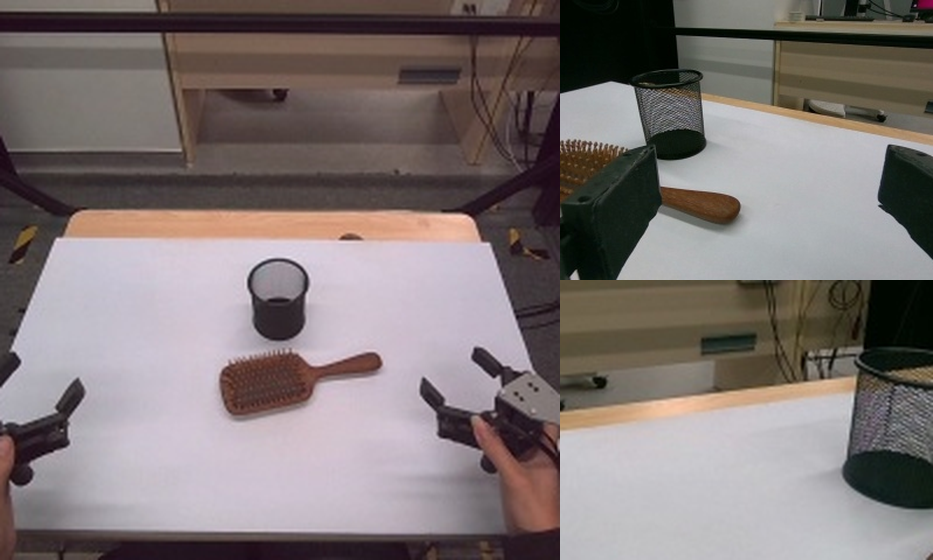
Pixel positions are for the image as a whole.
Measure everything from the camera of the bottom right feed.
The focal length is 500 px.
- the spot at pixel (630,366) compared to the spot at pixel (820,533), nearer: The spot at pixel (820,533)
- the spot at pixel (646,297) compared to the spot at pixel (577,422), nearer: The spot at pixel (577,422)
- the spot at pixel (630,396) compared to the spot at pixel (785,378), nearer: The spot at pixel (785,378)
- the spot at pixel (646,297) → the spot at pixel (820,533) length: 4 feet
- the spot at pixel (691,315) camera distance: 5 feet
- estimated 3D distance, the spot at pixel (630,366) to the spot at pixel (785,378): 2 feet
